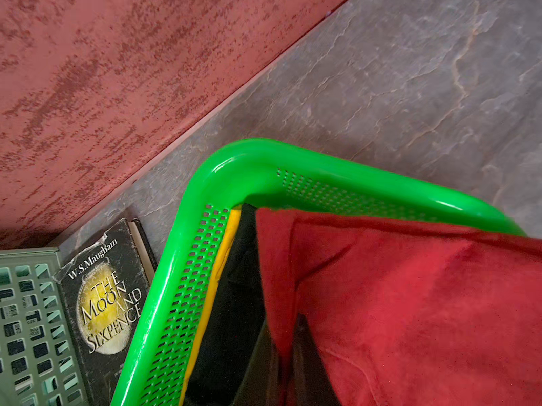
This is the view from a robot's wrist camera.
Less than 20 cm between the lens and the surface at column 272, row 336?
Yes.
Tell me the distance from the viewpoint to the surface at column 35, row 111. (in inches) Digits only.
9.6
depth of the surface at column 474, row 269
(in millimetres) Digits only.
112
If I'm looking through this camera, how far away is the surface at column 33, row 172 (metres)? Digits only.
0.300
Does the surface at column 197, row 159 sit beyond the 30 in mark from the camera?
No.
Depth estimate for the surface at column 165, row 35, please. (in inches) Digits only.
9.6
